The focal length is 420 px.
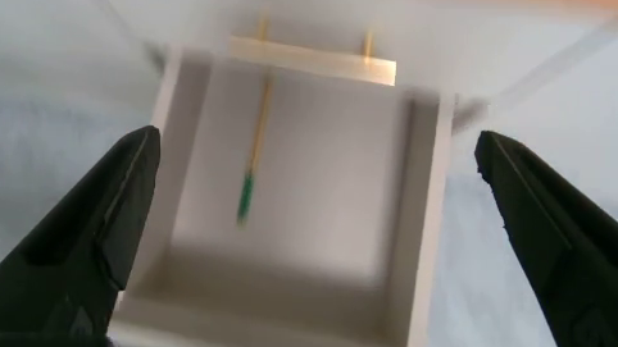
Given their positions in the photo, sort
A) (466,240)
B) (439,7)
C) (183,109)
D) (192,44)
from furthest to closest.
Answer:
(466,240), (183,109), (192,44), (439,7)

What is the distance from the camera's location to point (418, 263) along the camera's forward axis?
48.5cm

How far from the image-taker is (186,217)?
2.051 feet

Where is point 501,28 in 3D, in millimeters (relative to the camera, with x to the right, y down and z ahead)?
(137, -103, 298)

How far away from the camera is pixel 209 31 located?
14.69 inches

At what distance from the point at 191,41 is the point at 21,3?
0.518 ft

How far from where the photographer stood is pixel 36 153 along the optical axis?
99.2cm

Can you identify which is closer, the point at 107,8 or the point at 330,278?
the point at 107,8

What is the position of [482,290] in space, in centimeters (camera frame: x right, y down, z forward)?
(38.2, 25.6, 95.5)

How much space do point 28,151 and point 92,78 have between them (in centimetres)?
55.8

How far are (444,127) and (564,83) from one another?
0.147 meters

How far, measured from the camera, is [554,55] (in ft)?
1.071

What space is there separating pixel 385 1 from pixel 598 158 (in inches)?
18.41

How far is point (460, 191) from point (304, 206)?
1.680 ft

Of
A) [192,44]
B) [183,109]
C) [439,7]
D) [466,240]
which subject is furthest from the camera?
[466,240]

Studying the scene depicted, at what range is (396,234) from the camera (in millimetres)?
611

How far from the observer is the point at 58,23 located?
40.3 cm

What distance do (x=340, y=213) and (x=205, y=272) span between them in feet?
0.708

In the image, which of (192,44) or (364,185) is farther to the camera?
(364,185)

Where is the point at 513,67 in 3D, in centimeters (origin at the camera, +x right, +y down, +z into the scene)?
(17.3, -9.1, 35.8)

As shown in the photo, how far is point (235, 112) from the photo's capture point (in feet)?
2.099

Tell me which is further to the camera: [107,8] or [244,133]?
[244,133]

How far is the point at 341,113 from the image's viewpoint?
0.641m
